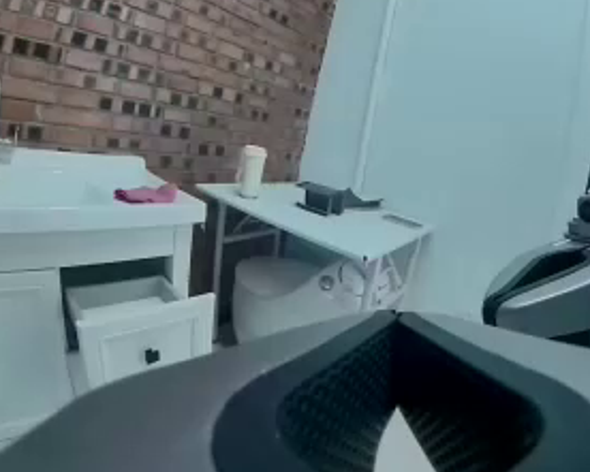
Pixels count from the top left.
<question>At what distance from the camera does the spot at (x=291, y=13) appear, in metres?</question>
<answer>1.6</answer>
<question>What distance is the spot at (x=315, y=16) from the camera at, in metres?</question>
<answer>1.8</answer>
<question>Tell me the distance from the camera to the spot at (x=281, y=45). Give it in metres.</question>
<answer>1.7</answer>
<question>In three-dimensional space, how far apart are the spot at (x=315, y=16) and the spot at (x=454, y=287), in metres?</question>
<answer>1.8</answer>
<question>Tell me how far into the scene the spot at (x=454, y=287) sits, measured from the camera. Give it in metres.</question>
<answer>1.5</answer>
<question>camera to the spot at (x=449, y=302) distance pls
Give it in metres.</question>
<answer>1.5</answer>
